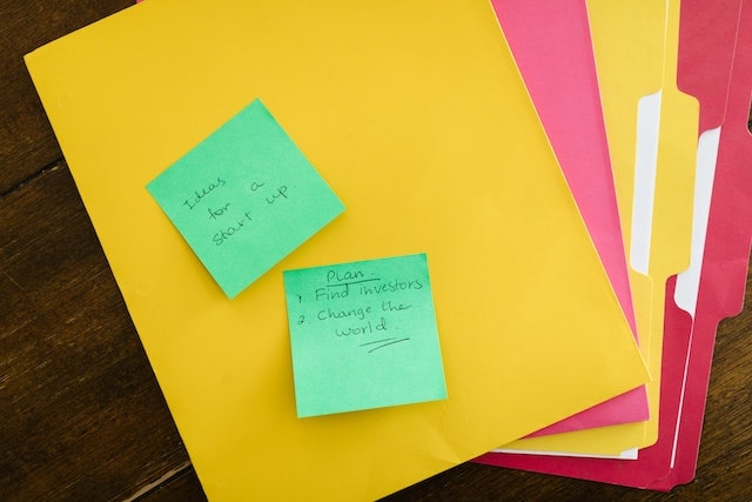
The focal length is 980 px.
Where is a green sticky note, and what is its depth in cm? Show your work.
Pixel: (243, 199)
Opposite edges: (192, 248), (295, 147)
Size in the image = √((295 − 192)² + (248 − 147)²) = 144 px
Actual size ≈ 7.8 cm
Distance from the camera = focal length × actual size ÷ size in the image = 980 × 7.8 ÷ 144 = 53.1 cm
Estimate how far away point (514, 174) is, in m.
0.536
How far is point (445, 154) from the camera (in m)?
0.534
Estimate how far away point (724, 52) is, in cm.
56.2
